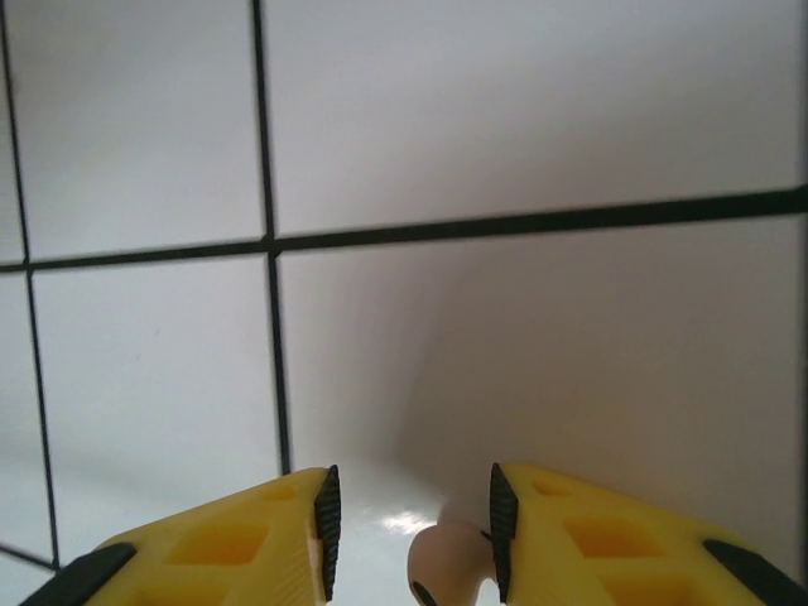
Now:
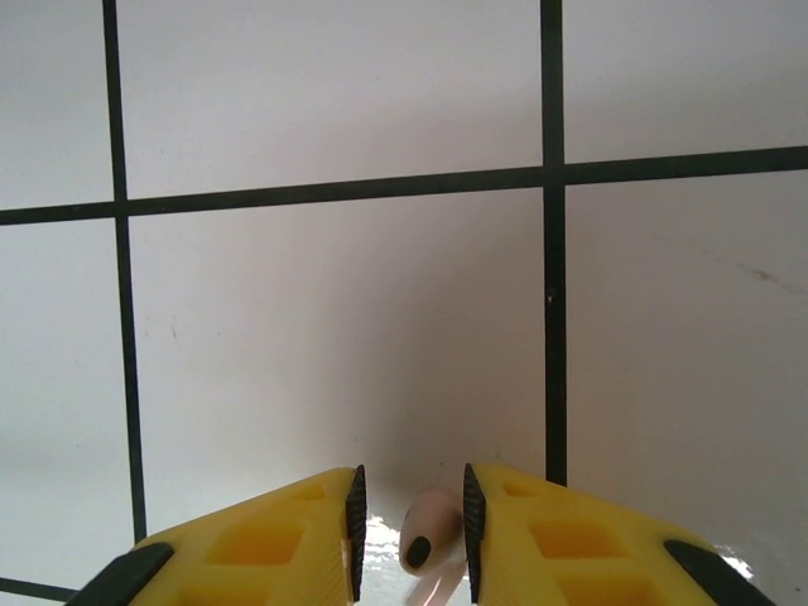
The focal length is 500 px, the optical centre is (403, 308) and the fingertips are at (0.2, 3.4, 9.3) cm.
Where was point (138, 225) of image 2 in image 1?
[289, 262]
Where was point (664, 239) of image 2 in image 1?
out of view
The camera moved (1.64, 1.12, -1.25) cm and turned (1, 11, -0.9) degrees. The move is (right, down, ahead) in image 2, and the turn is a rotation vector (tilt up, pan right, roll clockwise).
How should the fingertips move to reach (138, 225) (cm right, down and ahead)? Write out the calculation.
Match in image 1: (289, 262)
Lens distortion: small
With the camera's turn undone = (289, 262) rotated by (-1, -11, 0.9) degrees = (183, 265)
Shift in x = 183 − 138 = 45 px
Pixels from centre = 183 − 403 = -220 px
Depth = (focal length × move right − pixels from centre × move ahead) ÷ shift = (500 × 1.64 − (-220) × (-1.25)) ÷ 45 = (820 − 275) ÷ 45 = 545 ÷ 45 = 12.1 cm
Right of the camera = (x − centre x) × depth ÷ focal length = (138 − 403) × 12.1 ÷ 500 = -6.4 cm
Down from the camera = (y − centre y) × depth ÷ focal length = (225 − 308) × 12.1 ÷ 500 = -2.0 cm
From the fingertips = (right, down, depth) − fingertips = (-6.4, -2.0, 12.1) − (0.2, 3.4, 9.3) = (-6.6, -5.4, 2.8) cm
Between the fingers? no
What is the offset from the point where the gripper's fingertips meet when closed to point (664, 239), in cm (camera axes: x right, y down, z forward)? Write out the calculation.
Match in image 1: out of view, so can't triangulate
Depth by eye ≈ 8.9 cm
Right of the camera = (x − centre x) × depth ÷ focal length = (664 − 403) × 8.9 ÷ 500 = 4.6 cm
Down from the camera = (y − centre y) × depth ÷ focal length = (239 − 308) × 8.9 ÷ 500 = -1.2 cm
From the fingertips = (right, down, depth) − fingertips = (4.6, -1.2, 8.9) − (0.2, 3.4, 9.3) = (4.4, -4.6, -0.4) cm
Between the fingers? no
